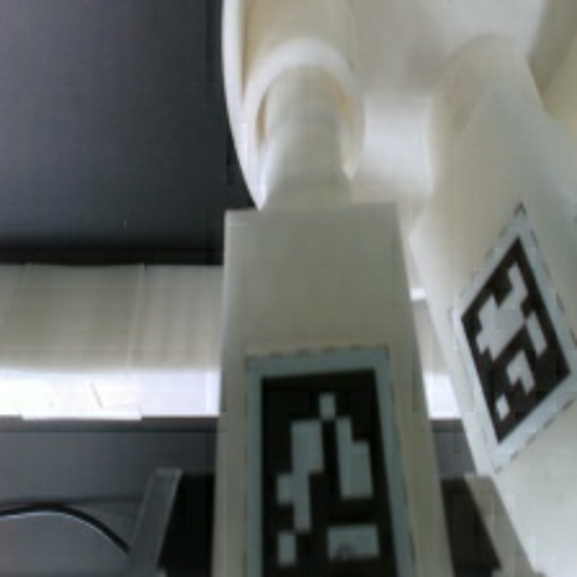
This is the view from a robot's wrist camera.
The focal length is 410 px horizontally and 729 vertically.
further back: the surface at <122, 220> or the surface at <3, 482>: the surface at <3, 482>
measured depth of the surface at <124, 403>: 169 millimeters
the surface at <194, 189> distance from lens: 160 millimeters
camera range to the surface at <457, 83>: 122 millimeters
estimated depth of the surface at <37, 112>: 143 millimeters
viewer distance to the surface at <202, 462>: 265 millimeters
